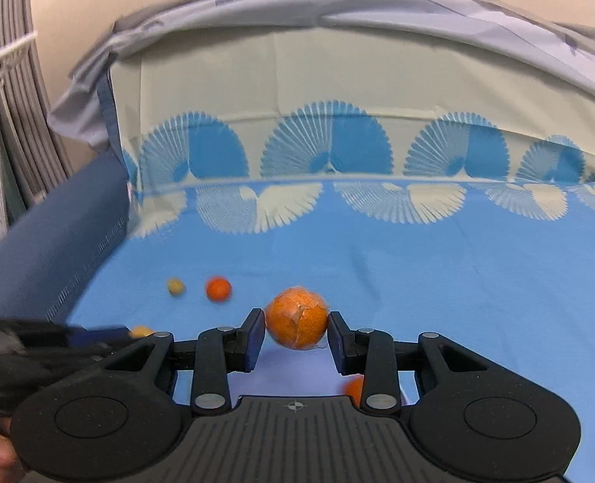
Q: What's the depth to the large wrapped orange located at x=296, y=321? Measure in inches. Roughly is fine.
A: The large wrapped orange located at x=296, y=321 sits about 5 in away.
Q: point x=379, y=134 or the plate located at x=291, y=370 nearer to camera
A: It looks like the plate located at x=291, y=370 is nearer.
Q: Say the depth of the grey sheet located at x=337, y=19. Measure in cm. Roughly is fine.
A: The camera is 44 cm from the grey sheet located at x=337, y=19.
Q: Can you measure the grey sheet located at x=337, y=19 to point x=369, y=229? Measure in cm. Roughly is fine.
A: They're about 42 cm apart.
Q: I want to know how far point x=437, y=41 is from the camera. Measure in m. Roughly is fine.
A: Maybe 0.44 m.
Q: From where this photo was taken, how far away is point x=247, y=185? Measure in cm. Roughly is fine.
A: Somewhere near 62 cm.
